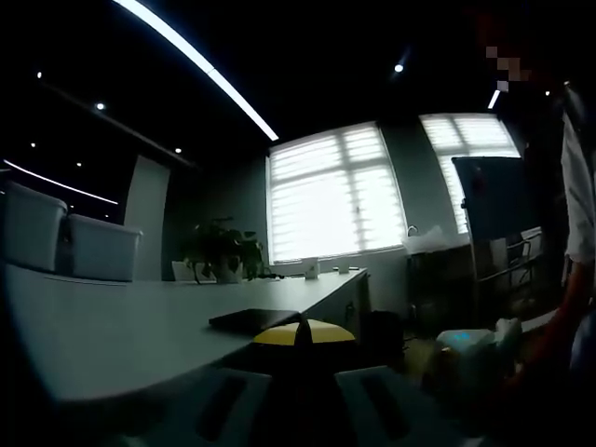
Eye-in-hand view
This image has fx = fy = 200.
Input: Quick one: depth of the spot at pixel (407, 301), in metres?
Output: 1.862
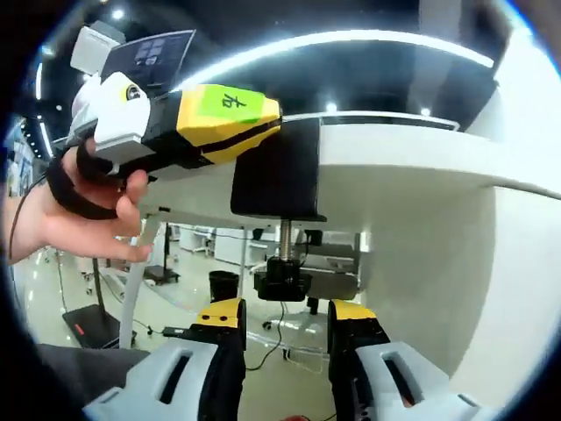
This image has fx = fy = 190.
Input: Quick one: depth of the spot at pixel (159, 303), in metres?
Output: 1.046
